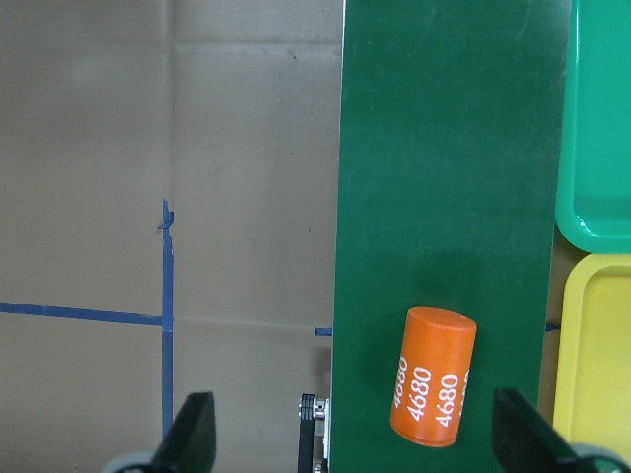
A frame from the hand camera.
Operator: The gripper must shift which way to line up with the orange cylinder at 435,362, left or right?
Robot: Right.
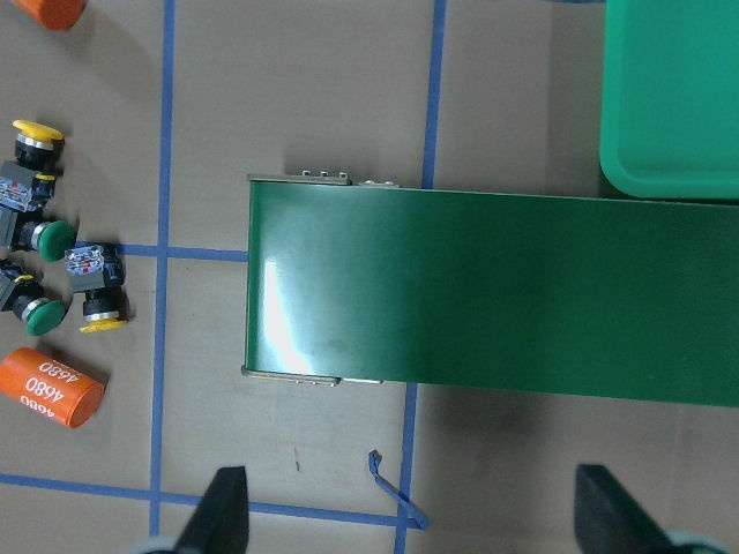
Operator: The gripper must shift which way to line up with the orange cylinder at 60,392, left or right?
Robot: Left.
